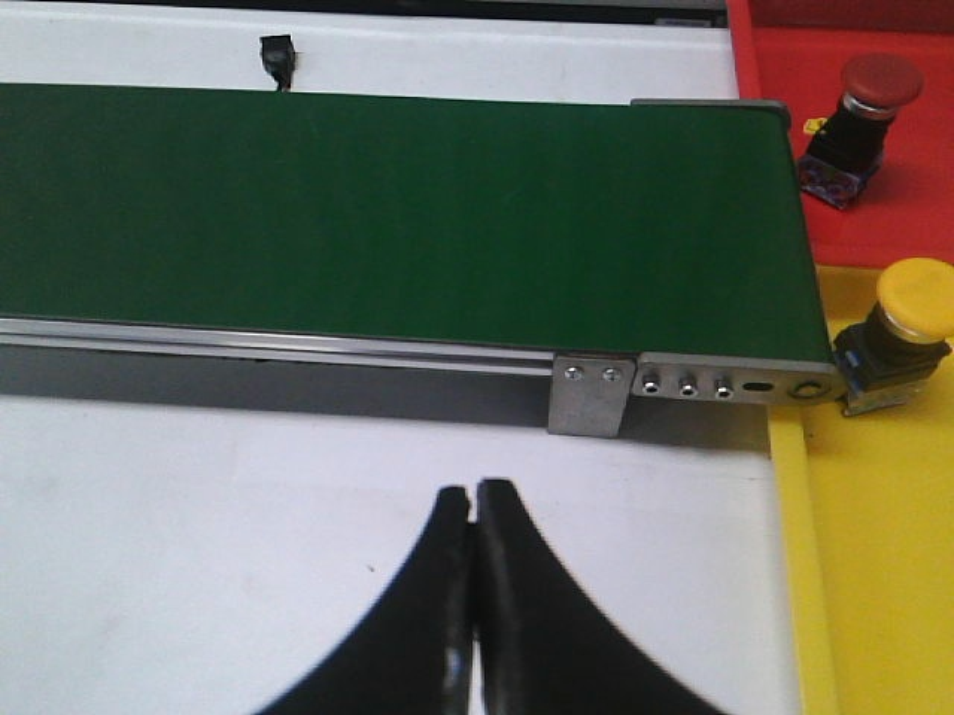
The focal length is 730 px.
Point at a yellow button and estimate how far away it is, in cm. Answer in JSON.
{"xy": [915, 286], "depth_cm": 28.7}
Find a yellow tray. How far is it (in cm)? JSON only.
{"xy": [866, 483], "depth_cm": 32.5}
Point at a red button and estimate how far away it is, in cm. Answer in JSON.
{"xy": [883, 81], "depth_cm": 35.2}
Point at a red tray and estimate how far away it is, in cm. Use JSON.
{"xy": [793, 45], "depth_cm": 48.5}
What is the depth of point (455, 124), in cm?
36.2
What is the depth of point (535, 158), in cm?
34.8
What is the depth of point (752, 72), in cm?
43.1
